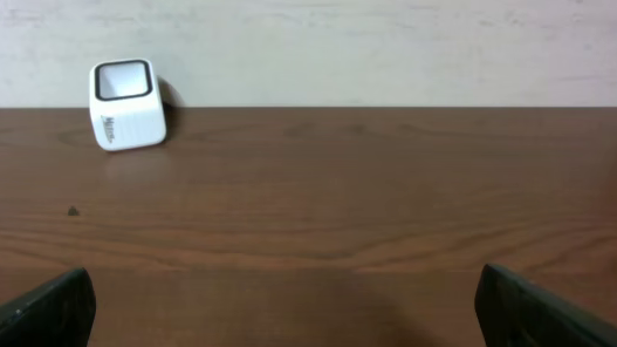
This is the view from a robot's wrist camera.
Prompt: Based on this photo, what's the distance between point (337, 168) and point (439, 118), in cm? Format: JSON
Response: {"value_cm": 21.6}

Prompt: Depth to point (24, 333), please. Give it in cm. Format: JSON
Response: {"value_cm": 6.6}

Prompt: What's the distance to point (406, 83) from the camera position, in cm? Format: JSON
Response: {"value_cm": 59.0}

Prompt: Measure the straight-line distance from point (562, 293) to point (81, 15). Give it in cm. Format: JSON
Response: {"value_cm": 65.0}

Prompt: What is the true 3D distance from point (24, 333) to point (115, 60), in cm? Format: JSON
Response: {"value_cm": 58.3}

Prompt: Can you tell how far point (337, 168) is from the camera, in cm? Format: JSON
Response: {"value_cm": 45.2}

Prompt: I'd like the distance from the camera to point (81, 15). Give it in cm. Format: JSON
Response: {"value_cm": 51.8}

